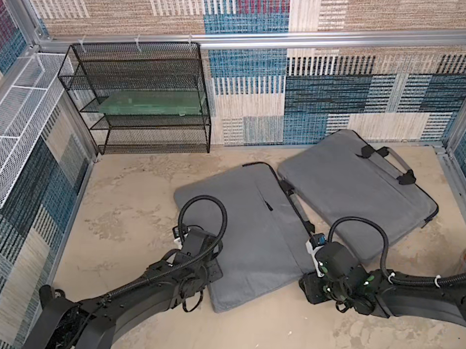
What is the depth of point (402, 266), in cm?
96.4
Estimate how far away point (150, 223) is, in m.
1.06
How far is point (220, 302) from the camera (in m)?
0.88
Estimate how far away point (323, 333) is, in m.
0.86
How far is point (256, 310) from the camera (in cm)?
89.0
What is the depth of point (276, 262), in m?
0.93
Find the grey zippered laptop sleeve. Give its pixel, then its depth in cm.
(266, 247), 96.2 cm
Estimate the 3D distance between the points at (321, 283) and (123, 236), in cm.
55.6
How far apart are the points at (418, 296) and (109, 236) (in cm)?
80.4
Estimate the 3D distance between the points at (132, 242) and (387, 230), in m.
0.69
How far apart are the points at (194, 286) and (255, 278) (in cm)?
24.7
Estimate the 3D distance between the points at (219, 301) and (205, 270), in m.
0.12
